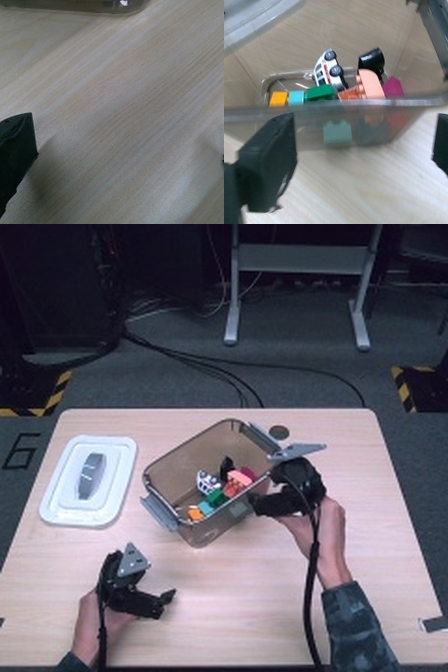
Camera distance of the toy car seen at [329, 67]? 0.264 meters.
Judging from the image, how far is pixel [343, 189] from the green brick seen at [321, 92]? 0.116 meters.
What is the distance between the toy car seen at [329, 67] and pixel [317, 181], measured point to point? 0.142 meters.
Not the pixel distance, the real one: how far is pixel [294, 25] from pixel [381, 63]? 0.120 meters.
